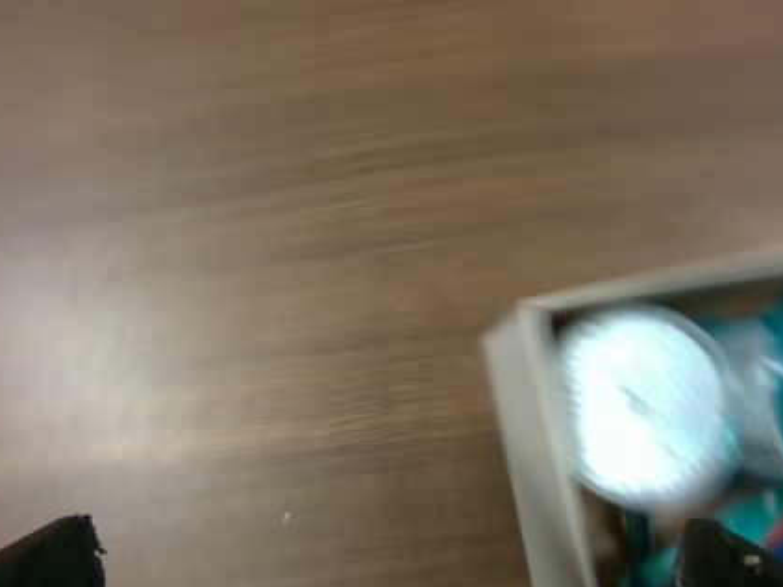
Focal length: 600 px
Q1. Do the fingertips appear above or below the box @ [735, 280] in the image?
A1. Below

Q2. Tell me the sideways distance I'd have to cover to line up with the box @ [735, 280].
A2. Right: 13.8 centimeters

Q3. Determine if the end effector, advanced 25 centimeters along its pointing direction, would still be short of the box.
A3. No

